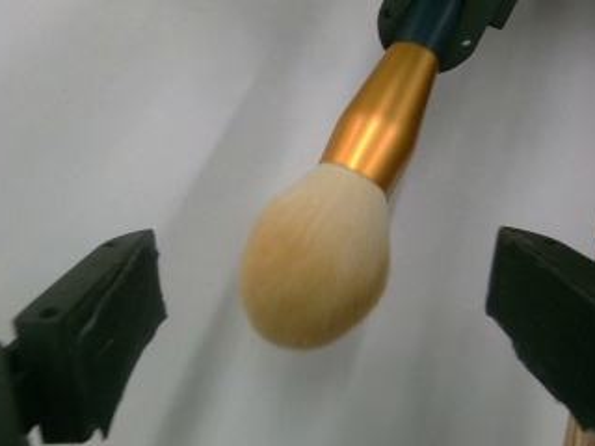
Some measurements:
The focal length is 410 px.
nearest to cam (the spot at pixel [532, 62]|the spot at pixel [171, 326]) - The spot at pixel [171, 326].
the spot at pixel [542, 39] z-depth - 25.8 cm.
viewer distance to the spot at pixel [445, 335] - 17.9 cm.
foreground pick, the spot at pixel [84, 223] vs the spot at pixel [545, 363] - The spot at pixel [545, 363].
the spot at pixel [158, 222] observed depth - 17.3 cm.
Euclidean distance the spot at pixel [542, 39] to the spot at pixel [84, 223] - 28.5 cm.
